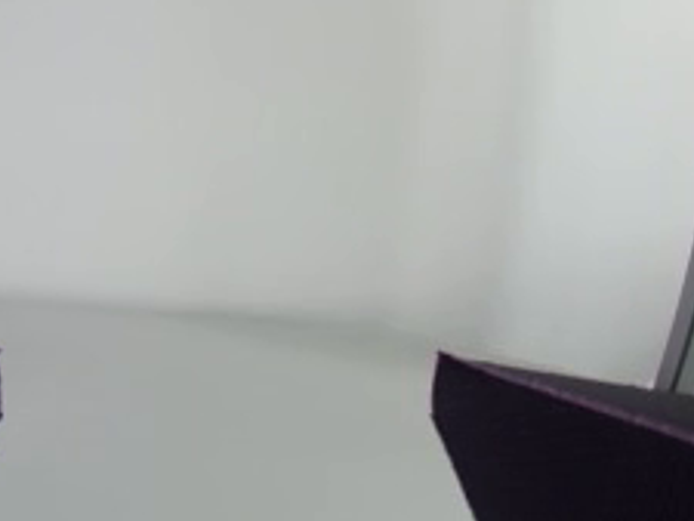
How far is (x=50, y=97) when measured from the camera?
710 mm

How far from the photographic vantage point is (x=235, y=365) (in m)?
0.701

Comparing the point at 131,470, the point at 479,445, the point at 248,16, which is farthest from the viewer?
the point at 248,16

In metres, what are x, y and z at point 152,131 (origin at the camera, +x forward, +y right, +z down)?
(0.746, -0.214, -0.143)

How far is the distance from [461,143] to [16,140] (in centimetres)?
51.7

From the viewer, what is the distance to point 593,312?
94.2cm

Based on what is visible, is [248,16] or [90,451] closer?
[90,451]

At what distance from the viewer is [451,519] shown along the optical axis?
1.644ft

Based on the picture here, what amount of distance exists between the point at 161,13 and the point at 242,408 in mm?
424

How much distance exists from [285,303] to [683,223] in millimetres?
575

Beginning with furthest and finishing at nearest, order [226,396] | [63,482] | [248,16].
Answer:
[248,16], [226,396], [63,482]

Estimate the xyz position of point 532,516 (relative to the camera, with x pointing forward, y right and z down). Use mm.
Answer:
(79, 23, 31)

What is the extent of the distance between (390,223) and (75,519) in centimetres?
51.7

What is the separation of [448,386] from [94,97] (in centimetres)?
71.2

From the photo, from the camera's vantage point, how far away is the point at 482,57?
79.4 centimetres

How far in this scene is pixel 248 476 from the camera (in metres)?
0.523

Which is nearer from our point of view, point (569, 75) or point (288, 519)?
point (288, 519)

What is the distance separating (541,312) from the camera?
0.922m

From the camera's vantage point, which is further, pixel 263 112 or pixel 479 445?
pixel 263 112

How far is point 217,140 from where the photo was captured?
2.508 feet

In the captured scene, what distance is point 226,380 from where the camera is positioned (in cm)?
66.5

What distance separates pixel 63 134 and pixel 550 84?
582mm

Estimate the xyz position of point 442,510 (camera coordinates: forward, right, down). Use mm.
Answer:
(513, 78, 191)
